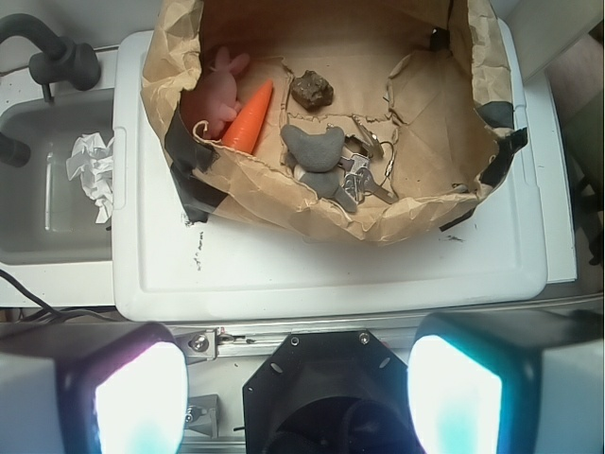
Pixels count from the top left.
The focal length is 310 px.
> quick q: the sink seen at (38, 189) farther from cam than the bunny seen at (218, 98)?
yes
> Depth of point (528, 96) from the viewer, in centimetres?
30.0
> Point (105, 59) closer than point (377, 288)?
no
> Depth estimate for the keys seen at (363, 173), please. I need it in centimetres.
29.3
> depth from camera for point (531, 186)
I need it in centimetres.
28.8
> For this image, is point (281, 47) less than 21 centimetres away from the camera?
no
> How far is point (389, 336) from where the picture was taken, in centimetres?
28.2
